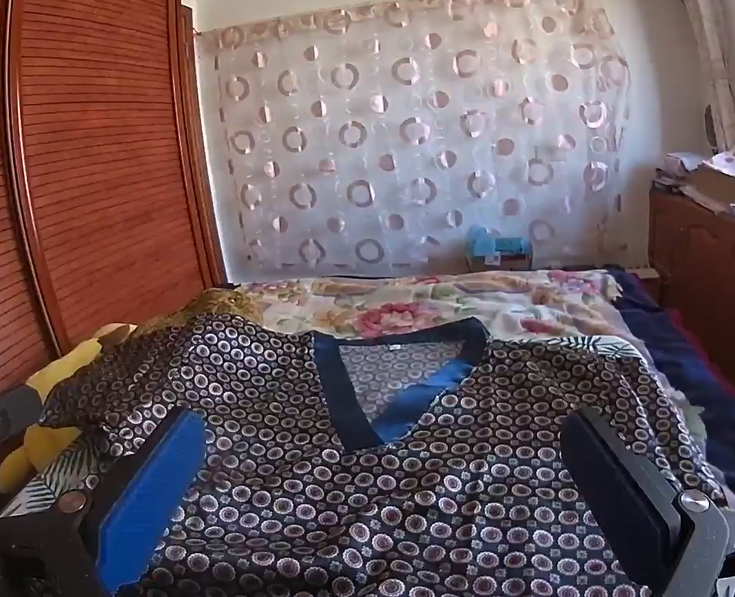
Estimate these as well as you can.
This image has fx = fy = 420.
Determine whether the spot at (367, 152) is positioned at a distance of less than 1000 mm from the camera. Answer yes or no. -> No
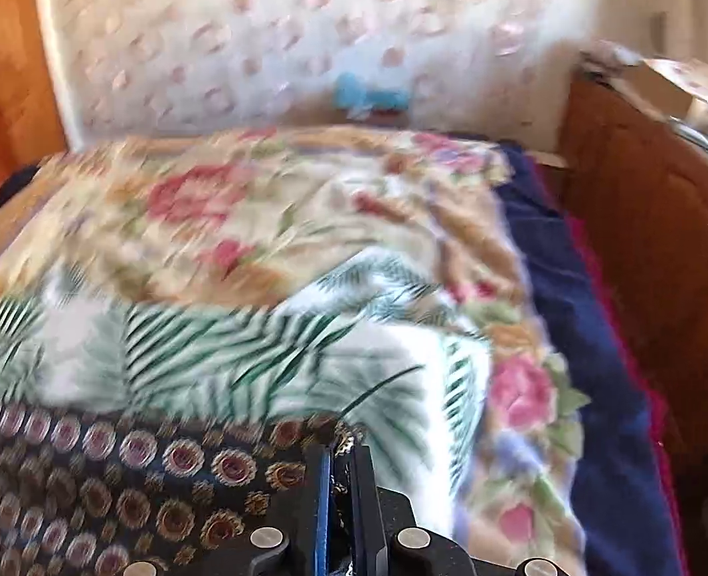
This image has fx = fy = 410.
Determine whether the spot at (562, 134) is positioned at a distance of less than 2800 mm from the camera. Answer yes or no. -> Yes
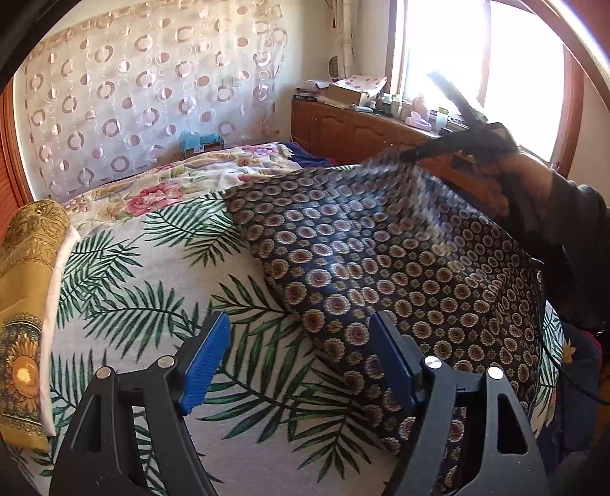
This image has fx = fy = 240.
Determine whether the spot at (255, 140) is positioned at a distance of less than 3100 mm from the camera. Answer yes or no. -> Yes
